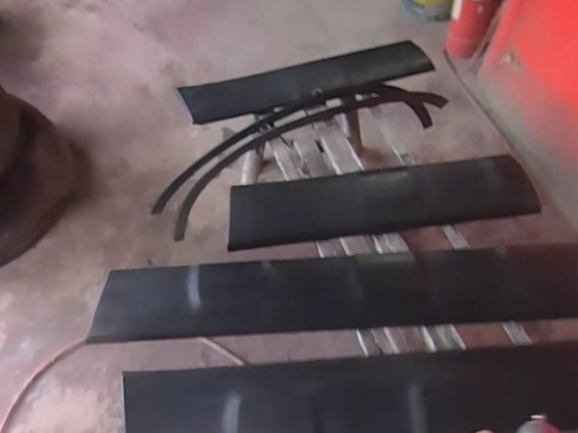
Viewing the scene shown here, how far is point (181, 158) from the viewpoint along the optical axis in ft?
4.527

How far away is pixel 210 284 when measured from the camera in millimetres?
752

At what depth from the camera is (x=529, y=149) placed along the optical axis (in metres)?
1.326

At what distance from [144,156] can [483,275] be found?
108.9 cm

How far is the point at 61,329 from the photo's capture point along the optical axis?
44.53 inches

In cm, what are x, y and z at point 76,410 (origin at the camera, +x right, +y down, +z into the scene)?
(-48.9, 44.7, 98.7)

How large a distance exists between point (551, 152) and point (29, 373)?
1.562m

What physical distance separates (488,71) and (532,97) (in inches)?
6.08

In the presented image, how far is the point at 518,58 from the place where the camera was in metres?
1.255

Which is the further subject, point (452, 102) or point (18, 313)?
point (452, 102)

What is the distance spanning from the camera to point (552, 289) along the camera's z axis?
2.442 ft

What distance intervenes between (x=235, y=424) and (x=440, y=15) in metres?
1.532

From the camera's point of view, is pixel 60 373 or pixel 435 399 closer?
pixel 435 399

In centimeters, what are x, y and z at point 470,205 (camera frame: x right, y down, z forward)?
(34.2, -2.2, 81.0)

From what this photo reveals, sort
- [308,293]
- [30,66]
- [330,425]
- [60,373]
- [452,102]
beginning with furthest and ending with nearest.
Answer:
1. [30,66]
2. [452,102]
3. [60,373]
4. [308,293]
5. [330,425]

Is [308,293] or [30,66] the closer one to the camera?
[308,293]

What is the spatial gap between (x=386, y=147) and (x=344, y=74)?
346mm

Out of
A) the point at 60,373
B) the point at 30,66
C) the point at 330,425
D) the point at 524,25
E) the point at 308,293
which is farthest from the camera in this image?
the point at 30,66

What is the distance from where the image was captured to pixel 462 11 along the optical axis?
1.410m

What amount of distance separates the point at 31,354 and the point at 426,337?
0.949m

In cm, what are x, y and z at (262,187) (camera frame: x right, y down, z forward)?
(-5.2, -5.8, 84.7)

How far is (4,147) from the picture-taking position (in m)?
1.118

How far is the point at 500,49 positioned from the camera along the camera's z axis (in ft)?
4.227
